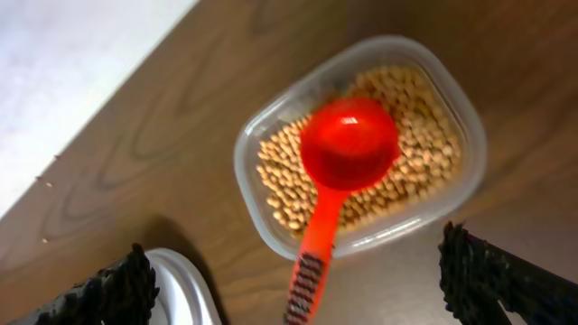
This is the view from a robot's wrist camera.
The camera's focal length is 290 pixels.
remaining fingertip advance to the scoop = 11.2 cm
lateral correction for the scoop = 4.2 cm to the right
